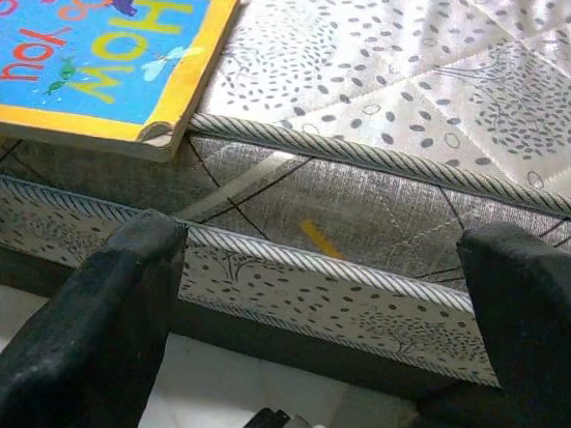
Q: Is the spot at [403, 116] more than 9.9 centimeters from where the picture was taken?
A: Yes.
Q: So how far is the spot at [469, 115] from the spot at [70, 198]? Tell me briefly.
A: roughly 25.2 centimeters
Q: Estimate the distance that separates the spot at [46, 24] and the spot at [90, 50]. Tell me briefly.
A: It's about 3.8 centimeters.
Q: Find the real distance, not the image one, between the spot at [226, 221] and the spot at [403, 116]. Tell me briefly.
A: 12.1 centimeters or so.
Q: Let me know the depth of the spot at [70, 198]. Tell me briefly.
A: The spot at [70, 198] sits about 27.2 centimeters away.
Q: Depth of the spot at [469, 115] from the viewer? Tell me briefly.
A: Maybe 24.7 centimeters.
